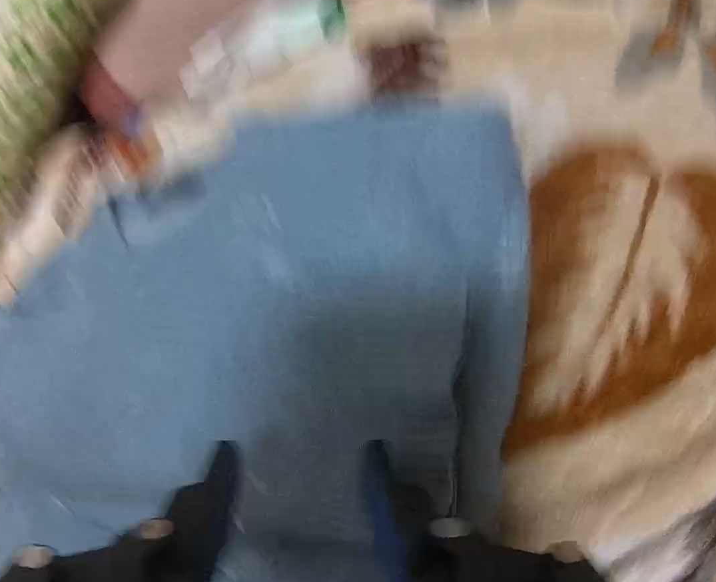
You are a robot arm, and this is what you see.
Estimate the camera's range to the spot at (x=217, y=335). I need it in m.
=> 0.186
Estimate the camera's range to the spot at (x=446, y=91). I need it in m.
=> 0.209
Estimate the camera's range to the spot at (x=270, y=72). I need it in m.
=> 0.300
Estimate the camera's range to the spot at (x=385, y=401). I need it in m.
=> 0.136
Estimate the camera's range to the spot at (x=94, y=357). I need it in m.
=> 0.218
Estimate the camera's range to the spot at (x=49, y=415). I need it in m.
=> 0.206
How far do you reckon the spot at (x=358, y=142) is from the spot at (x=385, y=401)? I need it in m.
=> 0.133
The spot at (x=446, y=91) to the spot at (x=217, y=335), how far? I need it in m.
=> 0.182
